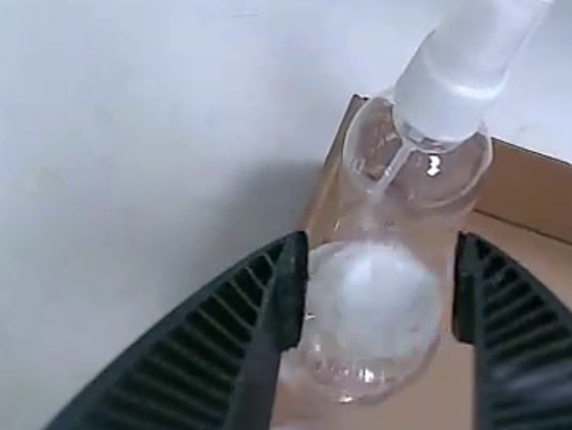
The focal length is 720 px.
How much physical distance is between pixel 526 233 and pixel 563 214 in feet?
0.076

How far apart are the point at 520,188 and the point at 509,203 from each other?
0.045 feet

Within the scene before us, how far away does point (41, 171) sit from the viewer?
292mm

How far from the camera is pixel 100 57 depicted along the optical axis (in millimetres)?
313

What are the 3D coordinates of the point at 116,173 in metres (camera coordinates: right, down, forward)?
(-0.068, -0.017, 0.293)

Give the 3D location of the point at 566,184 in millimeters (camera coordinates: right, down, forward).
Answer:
(100, -11, 250)

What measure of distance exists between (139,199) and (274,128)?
0.205 feet

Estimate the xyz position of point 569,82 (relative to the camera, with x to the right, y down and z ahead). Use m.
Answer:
(0.132, -0.061, 0.323)

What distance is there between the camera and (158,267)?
10.97 inches

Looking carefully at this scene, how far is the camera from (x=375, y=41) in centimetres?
32.5

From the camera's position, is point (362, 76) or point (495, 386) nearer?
point (495, 386)

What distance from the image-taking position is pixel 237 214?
0.288 m

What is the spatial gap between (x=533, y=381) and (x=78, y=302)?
0.209 metres

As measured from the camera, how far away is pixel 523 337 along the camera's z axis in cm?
10.1

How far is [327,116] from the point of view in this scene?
0.308 meters

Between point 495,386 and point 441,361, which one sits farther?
point 441,361

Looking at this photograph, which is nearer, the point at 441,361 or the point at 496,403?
the point at 496,403

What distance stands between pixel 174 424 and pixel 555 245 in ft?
0.763

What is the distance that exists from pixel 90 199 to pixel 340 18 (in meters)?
0.139

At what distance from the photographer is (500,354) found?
0.099 metres

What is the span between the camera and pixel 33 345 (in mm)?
266
